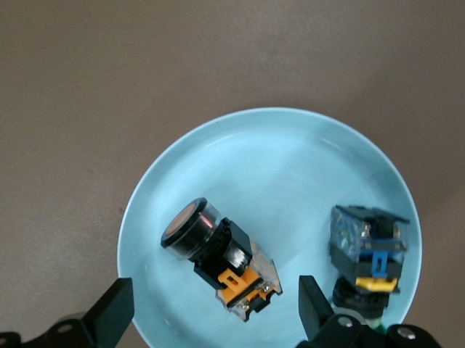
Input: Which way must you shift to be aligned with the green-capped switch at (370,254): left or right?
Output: Right.
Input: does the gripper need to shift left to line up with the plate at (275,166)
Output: No.
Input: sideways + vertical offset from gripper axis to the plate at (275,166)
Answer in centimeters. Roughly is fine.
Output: Right 4 centimeters, then up 7 centimeters.
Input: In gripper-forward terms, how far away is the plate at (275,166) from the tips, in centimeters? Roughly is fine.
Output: 2 centimeters.
